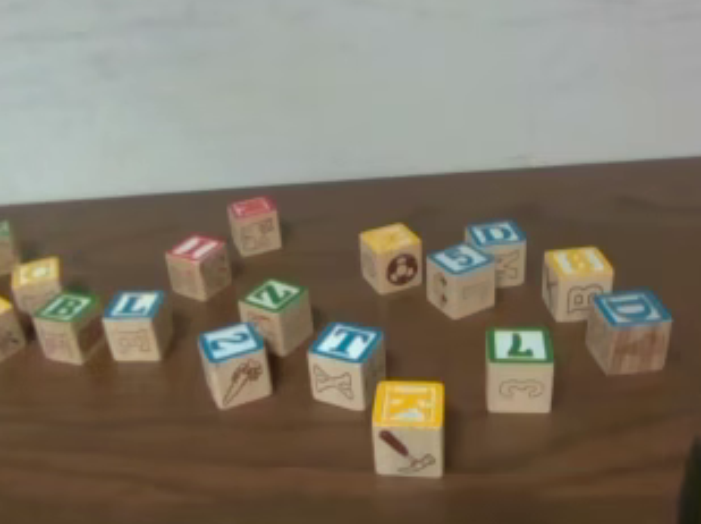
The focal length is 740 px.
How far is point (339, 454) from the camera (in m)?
0.345
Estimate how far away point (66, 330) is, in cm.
41.9
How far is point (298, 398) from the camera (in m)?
0.382
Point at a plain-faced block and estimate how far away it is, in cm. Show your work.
Position in the image: (629, 320)
Opposite edges: (628, 291), (628, 373)
Apparent size = 373 - 291 = 82 px
Physical size ≈ 4.1 cm
Distance from the camera = focal length · physical size / apparent size = 740 · 4.1 / 82 = 37.0 cm
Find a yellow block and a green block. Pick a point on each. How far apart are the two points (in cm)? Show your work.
Yellow block: pixel (407, 400), depth ≈ 32.4 cm
Green block: pixel (513, 343), depth ≈ 35.0 cm
Offset in the image plane ≈ 5.9 cm
Depth offset = 35.0 - 32.4 = 2.6 cm
Total distance = √(offset in the image plane² + depth offset²) = √(5.9² + 2.6²) = 6.4 cm
